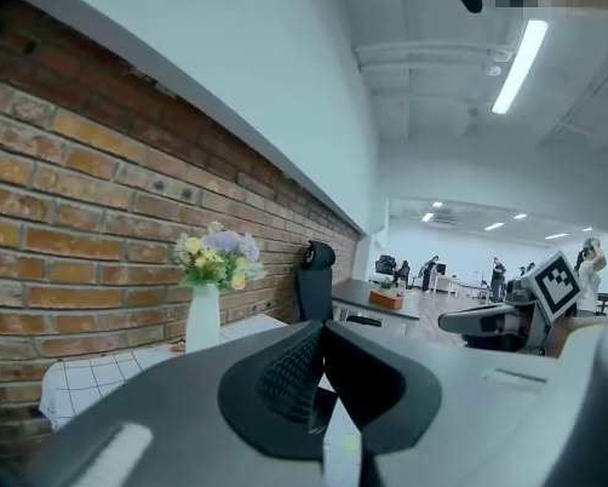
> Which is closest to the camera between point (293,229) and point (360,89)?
point (293,229)
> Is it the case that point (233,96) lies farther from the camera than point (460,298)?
no
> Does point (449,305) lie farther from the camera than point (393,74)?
yes
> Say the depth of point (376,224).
about 2.63 metres
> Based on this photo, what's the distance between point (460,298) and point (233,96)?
about 6.83 metres
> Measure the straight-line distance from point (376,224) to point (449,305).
about 3.65 metres
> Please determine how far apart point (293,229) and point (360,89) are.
about 1.52 metres
